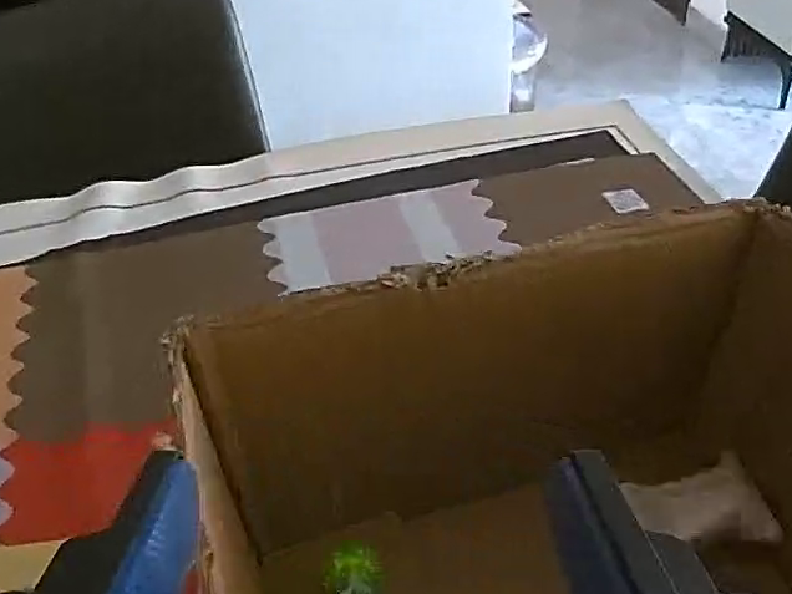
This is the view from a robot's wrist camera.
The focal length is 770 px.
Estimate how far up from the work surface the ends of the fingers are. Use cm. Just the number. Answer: 20.4
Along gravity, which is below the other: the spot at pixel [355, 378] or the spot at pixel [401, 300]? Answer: spot at pixel [355, 378]
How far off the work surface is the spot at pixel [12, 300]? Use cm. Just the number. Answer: 0.0
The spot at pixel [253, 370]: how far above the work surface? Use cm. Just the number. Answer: 12.9
